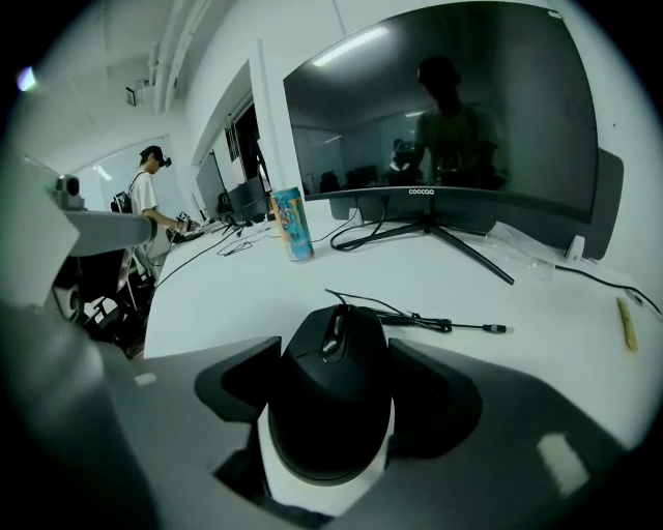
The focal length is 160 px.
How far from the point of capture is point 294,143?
351 mm

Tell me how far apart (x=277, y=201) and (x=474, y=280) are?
34.0 centimetres

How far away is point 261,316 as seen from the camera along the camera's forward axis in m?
0.200

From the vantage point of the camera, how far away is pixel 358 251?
321mm

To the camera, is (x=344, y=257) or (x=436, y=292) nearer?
(x=436, y=292)

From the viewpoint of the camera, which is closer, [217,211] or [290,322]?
[290,322]

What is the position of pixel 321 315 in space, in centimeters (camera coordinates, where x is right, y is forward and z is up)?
(-0.9, 11.7, -4.1)

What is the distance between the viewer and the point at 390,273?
9.30 inches

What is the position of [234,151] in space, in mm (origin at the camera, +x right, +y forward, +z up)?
(-990, 1217, 1102)

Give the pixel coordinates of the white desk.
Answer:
(498, 301)

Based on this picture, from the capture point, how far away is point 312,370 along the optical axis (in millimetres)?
82

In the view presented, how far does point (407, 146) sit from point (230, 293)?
1.346 feet

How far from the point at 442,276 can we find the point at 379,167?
223 millimetres

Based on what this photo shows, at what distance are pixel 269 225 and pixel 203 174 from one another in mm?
737

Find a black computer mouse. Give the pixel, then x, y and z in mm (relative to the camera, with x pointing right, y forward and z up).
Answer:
(333, 399), at (-1, 69, -74)

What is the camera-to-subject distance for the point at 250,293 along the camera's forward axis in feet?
0.826

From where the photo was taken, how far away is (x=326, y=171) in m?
0.339

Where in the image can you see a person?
(153, 202)

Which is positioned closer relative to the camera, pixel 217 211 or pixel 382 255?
pixel 382 255

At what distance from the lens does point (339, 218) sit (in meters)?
0.507
